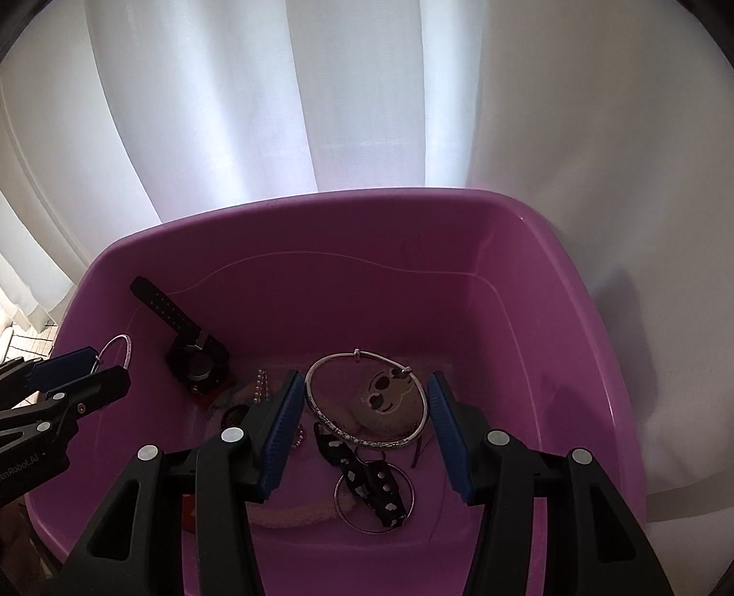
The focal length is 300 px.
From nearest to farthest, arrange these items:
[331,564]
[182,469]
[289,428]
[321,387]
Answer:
1. [182,469]
2. [289,428]
3. [331,564]
4. [321,387]

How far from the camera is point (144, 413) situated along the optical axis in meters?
0.204

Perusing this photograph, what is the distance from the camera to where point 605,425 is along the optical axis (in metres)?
0.087

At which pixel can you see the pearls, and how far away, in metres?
(262, 387), 0.262 metres

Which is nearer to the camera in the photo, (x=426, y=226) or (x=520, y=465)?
(x=520, y=465)

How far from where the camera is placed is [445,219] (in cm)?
17.8

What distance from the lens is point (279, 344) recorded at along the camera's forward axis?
0.915 ft

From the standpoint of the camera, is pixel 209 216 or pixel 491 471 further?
pixel 209 216

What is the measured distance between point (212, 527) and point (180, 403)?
0.284 m

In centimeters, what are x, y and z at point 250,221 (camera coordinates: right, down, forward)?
(-7.7, -5.2, 18.2)

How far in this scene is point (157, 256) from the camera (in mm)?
195

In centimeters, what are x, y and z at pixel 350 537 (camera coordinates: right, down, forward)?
(-1.4, 20.8, 19.4)

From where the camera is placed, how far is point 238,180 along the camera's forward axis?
23.5 cm

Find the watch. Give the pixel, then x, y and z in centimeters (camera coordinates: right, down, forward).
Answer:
(195, 349), at (-17.3, 5.0, 25.9)

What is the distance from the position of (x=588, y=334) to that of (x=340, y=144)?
19.3 cm

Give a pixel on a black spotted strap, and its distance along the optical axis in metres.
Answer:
(363, 474), 0.219 metres

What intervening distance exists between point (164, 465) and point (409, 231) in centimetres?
17.8

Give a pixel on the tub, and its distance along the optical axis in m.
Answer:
(531, 304), 0.155 m

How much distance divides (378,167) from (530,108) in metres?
0.112

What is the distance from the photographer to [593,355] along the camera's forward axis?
0.102 m

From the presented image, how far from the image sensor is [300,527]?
19.9 centimetres
